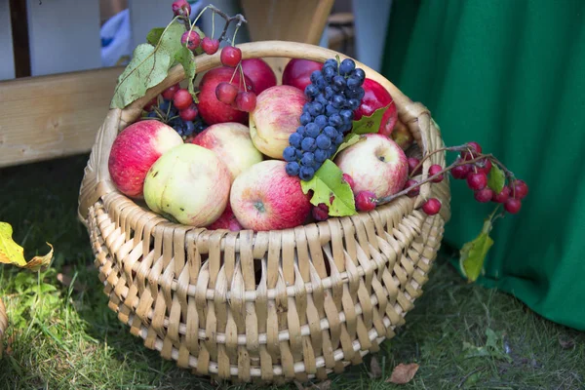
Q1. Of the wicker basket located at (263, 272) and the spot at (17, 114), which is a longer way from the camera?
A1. spot at (17, 114)

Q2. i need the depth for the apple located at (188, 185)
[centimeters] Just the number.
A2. 79.7

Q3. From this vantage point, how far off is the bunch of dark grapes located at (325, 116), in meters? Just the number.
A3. 0.803

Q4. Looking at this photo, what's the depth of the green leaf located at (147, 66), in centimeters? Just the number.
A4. 85.6

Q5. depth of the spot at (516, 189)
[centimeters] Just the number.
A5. 91.0

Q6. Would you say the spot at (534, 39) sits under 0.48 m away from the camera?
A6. Nope

